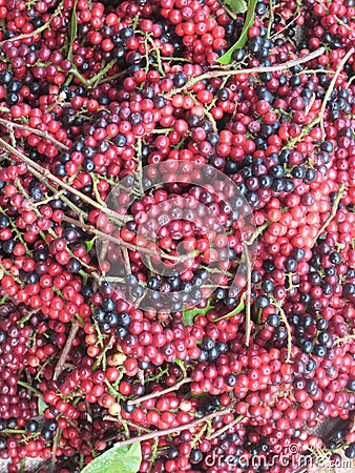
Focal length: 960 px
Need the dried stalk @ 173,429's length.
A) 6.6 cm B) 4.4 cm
A)

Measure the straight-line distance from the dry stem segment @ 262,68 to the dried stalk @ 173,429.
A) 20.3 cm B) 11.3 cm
A)

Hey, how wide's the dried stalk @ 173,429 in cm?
0.3 cm

